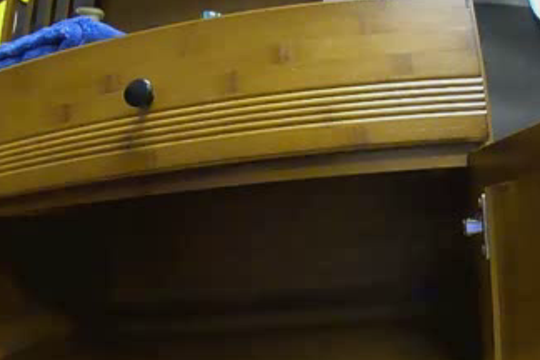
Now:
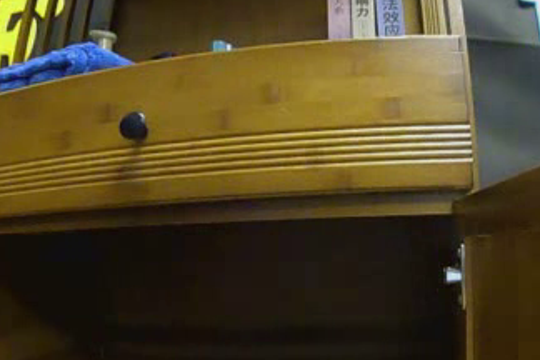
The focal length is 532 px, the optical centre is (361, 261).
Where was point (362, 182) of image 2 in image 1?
[378, 139]
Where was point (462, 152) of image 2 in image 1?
[476, 104]
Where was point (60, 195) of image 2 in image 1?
[65, 169]
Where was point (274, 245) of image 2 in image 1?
[275, 214]
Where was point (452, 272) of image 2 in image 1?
[472, 223]
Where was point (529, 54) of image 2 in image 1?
[518, 14]
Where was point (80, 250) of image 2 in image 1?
[79, 231]
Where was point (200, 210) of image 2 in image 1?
[213, 175]
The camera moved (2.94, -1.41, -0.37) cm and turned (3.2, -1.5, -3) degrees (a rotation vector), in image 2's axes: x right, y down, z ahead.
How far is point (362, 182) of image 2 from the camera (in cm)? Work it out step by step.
In image 1: (378, 139)
Lens distortion: too large to triangulate
Estimated depth ≈ 42.5 cm
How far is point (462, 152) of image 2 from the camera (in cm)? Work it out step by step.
In image 1: (476, 104)
Lens distortion: too large to triangulate
Estimated depth ≈ 42.3 cm
